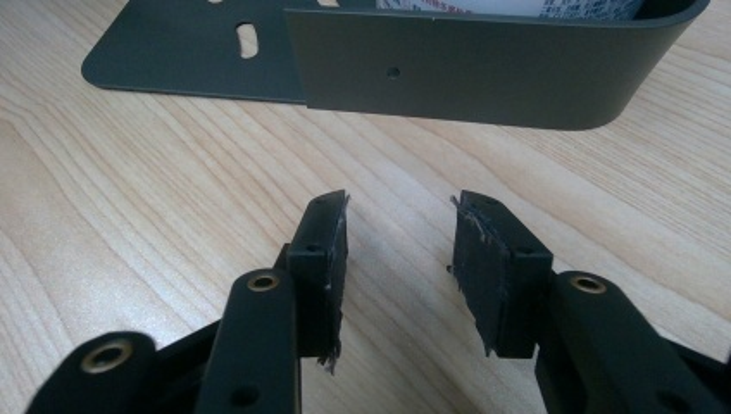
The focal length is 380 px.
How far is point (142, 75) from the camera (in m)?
0.15
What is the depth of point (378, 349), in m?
0.10
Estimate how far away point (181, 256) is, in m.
0.12
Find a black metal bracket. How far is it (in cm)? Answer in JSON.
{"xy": [537, 73], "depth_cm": 11.4}
